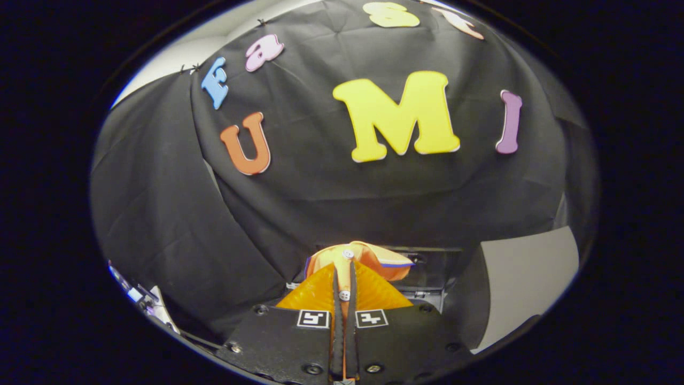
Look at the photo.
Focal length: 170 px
> How far do you reckon the point at 266,168 is from the point at 414,141 (centimetres)?
About 63.0 cm
> I want the one farther from the camera, the point at 404,303 or the point at 390,155.
The point at 390,155
> between the point at 316,122 and the point at 451,231 which is further from camera
The point at 451,231
> For the point at 266,168 and the point at 414,141, whose distance to the camera is larger?
The point at 266,168
> Estimate the camera's range to the point at 214,210. I need it in centimetres.
About 74.9 cm
> What is the Euclidean distance between the point at 404,303 and the point at 390,155 (centimetres)?
About 56.4 cm
> I'm wondering how far the point at 214,210 is from the point at 451,231. I need it in centimetres.
About 127.0 cm
